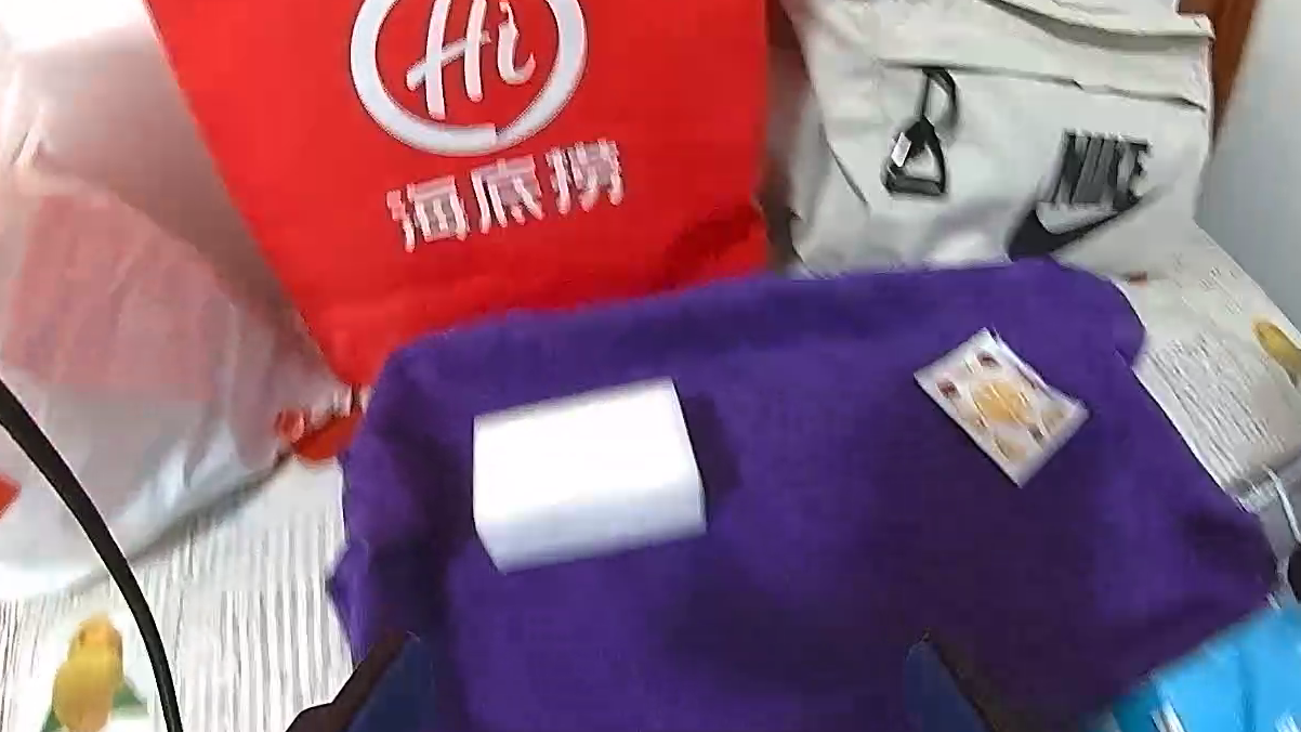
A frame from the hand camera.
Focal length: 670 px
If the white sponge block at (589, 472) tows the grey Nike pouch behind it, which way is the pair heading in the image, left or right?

left

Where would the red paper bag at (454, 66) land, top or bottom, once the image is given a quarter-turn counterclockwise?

bottom

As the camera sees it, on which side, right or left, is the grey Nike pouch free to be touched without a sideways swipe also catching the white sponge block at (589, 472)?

right

